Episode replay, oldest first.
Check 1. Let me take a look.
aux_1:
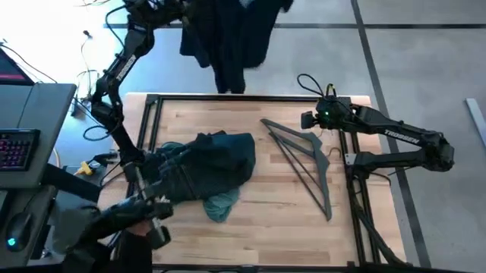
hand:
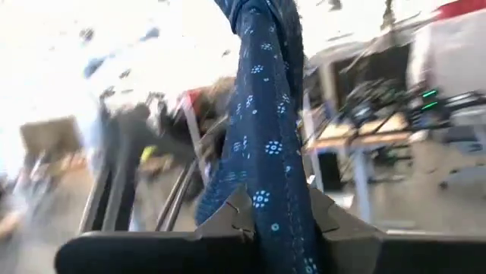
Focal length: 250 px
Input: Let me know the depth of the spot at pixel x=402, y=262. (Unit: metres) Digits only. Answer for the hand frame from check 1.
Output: 0.04
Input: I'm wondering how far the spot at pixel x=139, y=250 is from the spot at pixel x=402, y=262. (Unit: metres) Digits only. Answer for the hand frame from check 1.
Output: 0.04
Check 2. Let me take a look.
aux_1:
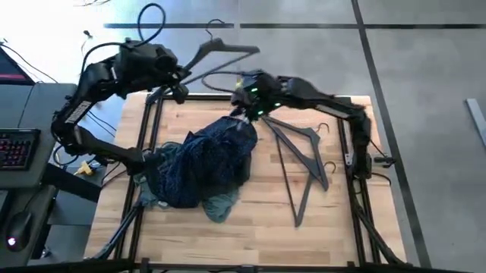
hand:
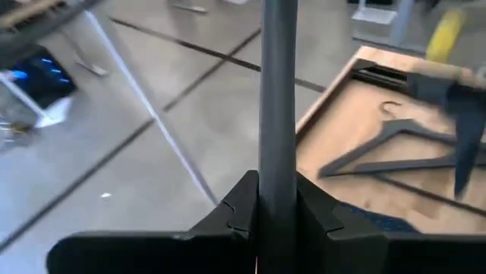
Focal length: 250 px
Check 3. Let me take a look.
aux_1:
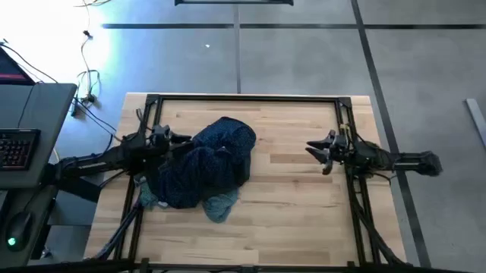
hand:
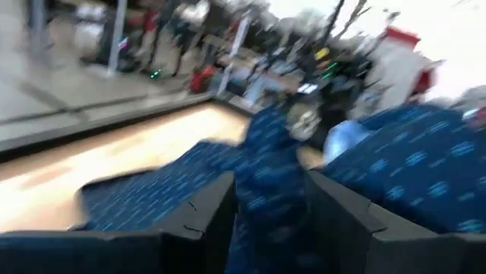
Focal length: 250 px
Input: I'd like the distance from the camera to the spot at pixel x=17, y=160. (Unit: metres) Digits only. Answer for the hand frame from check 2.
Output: 2.12
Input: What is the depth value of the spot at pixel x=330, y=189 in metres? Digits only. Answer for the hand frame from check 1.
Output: 3.00
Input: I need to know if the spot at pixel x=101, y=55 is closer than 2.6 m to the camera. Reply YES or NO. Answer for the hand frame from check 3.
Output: NO.
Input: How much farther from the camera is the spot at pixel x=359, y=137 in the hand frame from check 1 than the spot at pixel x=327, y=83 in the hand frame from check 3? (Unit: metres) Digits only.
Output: 1.49
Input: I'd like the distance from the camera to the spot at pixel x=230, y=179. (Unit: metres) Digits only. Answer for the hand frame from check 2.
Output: 1.62
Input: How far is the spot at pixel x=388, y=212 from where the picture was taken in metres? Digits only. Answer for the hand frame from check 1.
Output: 2.37
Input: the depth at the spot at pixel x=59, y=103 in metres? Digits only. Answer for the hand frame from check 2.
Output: 2.55
